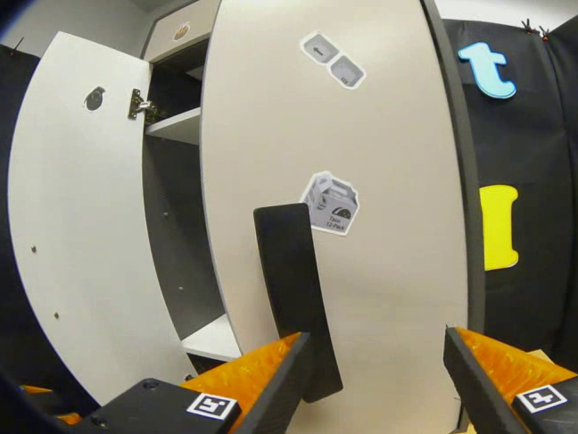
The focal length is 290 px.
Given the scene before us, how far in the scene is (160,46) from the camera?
43.3 centimetres

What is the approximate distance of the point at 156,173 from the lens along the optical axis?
504mm

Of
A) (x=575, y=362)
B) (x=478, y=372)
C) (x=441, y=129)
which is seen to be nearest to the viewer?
(x=478, y=372)

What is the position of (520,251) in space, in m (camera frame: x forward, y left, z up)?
(0.728, -0.768, -0.146)

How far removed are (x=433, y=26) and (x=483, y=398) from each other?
0.410m

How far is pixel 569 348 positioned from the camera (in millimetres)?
587

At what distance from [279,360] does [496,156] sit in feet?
3.158

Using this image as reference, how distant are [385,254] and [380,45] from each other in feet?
0.874

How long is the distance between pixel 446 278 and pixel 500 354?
0.204m

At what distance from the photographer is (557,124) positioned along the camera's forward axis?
2.090 ft

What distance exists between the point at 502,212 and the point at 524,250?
18.4 cm

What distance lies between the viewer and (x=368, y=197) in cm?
27.4

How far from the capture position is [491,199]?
748 millimetres

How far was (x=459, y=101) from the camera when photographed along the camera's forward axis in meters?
0.252

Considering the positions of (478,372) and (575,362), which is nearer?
(478,372)

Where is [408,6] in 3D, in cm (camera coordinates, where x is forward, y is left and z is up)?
(25.3, -13.0, 31.5)

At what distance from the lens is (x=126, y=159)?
0.423 m

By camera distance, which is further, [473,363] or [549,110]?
[549,110]

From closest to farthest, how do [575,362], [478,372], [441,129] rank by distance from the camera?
[478,372] < [441,129] < [575,362]

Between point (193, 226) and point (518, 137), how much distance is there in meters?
1.037

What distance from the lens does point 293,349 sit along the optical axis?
13.1 centimetres

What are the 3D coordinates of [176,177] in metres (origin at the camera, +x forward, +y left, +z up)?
(0.563, 0.241, 0.088)
